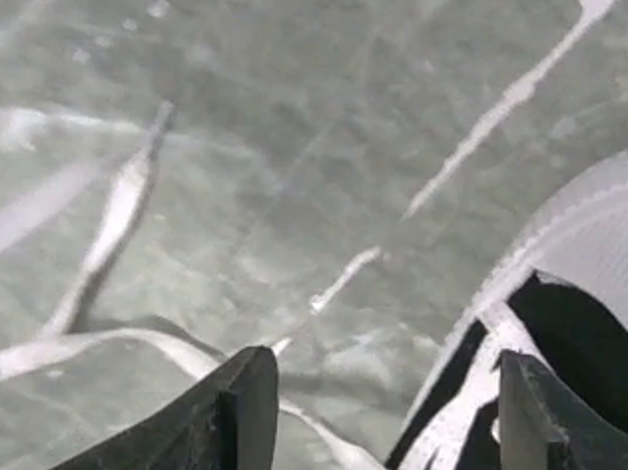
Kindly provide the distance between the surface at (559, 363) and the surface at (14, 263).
Straight-line distance, the surface at (559, 363) to the surface at (14, 263): 18.8 cm.

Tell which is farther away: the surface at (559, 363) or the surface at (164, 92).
From the camera's viewpoint, the farther of the surface at (559, 363) and the surface at (164, 92) is the surface at (164, 92).

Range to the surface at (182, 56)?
The surface at (182, 56) has a depth from the camera of 27.9 cm.

